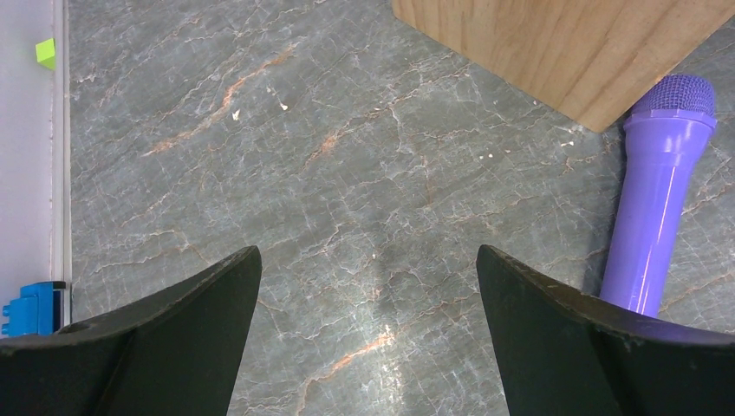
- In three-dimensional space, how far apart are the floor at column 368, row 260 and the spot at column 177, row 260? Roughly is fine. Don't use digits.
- seventeen centimetres
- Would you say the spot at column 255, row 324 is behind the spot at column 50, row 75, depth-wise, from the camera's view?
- no
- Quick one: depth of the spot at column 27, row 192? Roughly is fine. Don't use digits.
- forty centimetres
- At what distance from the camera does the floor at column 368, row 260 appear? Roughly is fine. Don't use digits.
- thirty centimetres
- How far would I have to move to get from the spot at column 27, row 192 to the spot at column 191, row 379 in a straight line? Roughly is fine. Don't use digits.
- forty-six centimetres
